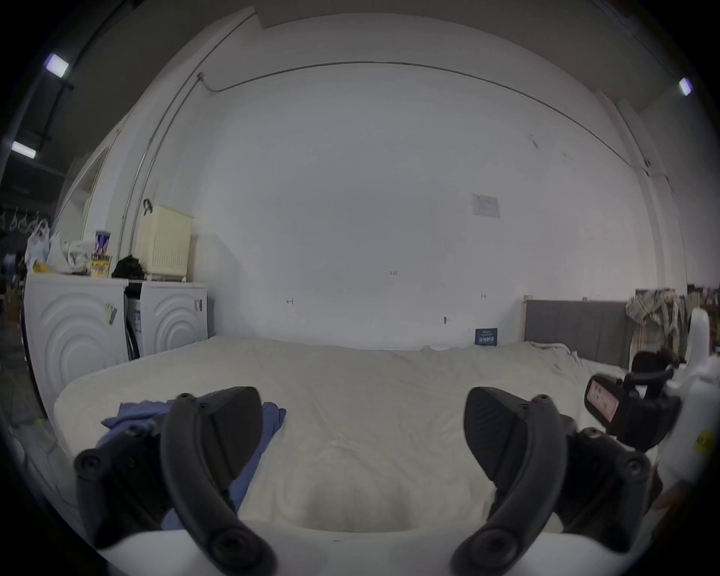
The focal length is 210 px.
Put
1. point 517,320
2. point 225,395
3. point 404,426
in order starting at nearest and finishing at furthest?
point 225,395 → point 404,426 → point 517,320

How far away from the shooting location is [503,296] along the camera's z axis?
1238mm

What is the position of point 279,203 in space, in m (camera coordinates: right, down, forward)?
(-0.557, -0.591, 1.333)

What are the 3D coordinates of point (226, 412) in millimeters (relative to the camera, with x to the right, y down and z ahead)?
(-51, 47, 62)

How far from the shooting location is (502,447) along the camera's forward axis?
0.051 metres

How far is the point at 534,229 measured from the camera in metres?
1.233

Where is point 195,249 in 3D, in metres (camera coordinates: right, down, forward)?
(-1.314, -0.316, 1.359)

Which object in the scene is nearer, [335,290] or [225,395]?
[225,395]

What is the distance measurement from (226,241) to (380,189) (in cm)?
115.6

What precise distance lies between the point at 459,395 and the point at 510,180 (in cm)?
160.0

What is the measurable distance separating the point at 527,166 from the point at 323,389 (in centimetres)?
212.6

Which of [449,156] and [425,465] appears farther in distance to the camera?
[449,156]

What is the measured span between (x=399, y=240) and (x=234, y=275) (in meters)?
1.146

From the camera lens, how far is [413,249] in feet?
4.198

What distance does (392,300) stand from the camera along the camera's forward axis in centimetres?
127.6

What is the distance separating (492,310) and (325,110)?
1991 mm

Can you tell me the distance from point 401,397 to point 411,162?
1422mm

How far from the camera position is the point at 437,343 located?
4.108ft

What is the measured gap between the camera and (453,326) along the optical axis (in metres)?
1.253

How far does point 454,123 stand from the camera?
128.1 cm

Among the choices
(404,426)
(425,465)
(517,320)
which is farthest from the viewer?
(517,320)

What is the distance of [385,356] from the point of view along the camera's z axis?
39.83 inches
